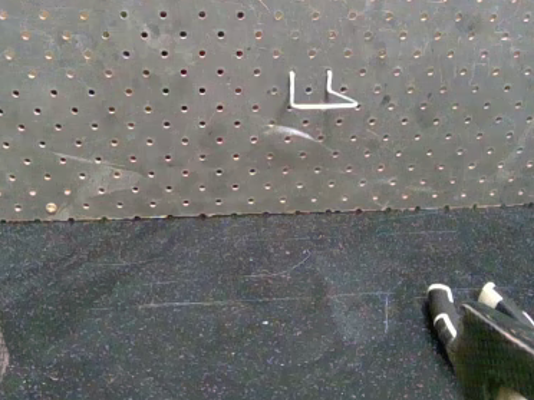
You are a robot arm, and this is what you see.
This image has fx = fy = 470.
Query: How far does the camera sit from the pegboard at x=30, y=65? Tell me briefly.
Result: I'd estimate 0.318m.
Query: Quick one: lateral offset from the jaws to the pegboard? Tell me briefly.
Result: About 0.143m to the left, I think.
